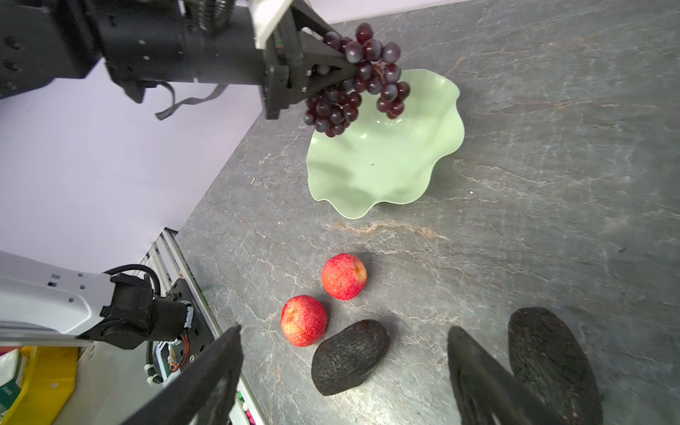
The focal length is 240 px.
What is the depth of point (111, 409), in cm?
46.3
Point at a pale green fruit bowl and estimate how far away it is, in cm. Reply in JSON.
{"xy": [372, 165], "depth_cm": 38.4}
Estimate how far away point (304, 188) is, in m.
0.450
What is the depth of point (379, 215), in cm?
34.4
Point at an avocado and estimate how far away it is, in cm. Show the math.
Position in the image: (348, 356)
Opposite edges: (312, 380), (388, 334)
Span in pixels = √((388 − 312)² + (380 − 334)²) = 89 px
Real span ≈ 9.2 cm
Depth = focal length × real span / span in pixels = 240 × 9.2 / 89 = 24.8 cm
